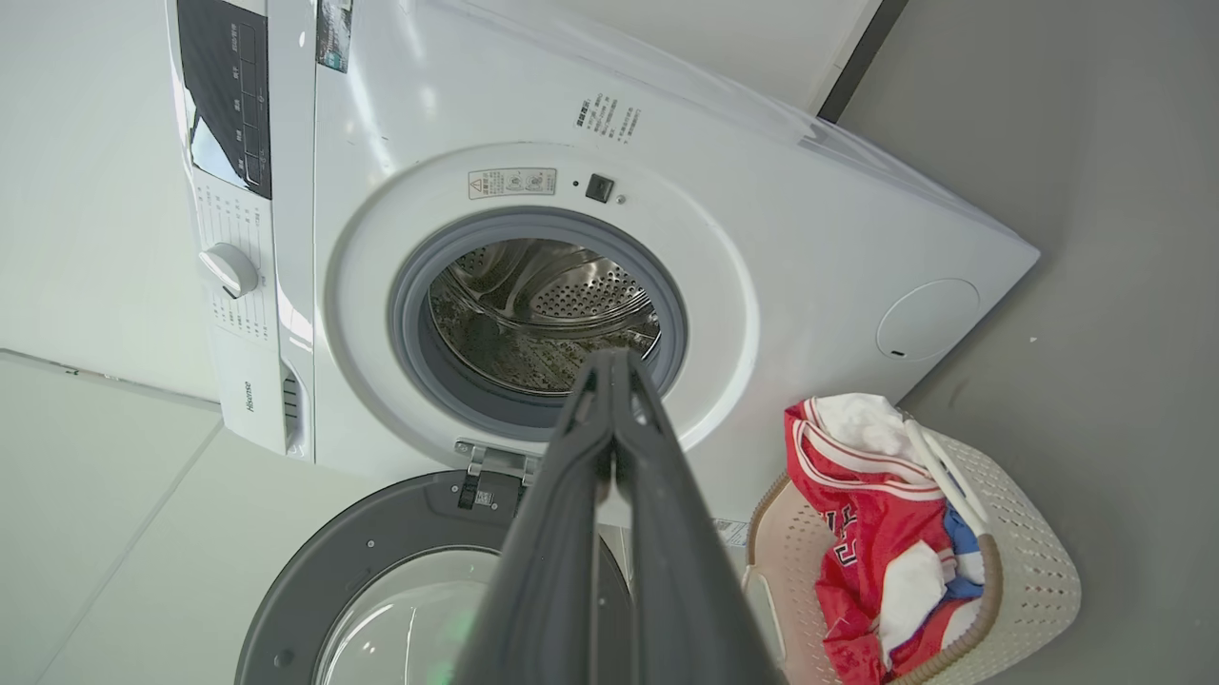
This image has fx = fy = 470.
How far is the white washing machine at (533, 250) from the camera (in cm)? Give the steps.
True size: about 82.9 cm
Edges: (193, 212), (997, 302)
Apparent size = sqrt((997 - 193)^2 + (302 - 212)^2) = 809 px
Depth = focal length * true size / apparent size = 470 * 82.9 / 809 = 48.2 cm
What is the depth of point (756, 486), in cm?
69.3
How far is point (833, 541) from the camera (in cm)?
62.1
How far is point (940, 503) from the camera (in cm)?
46.8
